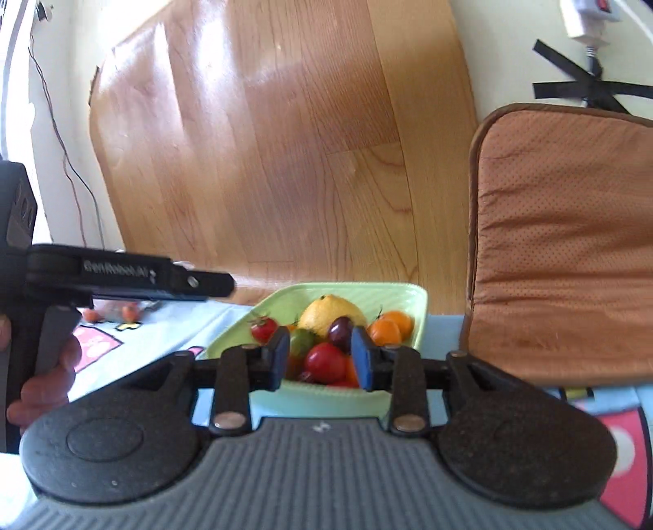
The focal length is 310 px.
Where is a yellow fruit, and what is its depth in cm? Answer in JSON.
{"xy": [318, 317], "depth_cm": 26.8}
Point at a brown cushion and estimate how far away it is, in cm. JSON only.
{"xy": [561, 284], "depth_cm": 26.7}
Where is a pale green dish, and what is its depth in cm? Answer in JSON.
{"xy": [293, 400], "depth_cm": 19.4}
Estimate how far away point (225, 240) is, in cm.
48.4
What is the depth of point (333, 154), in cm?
34.1
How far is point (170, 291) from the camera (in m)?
0.152
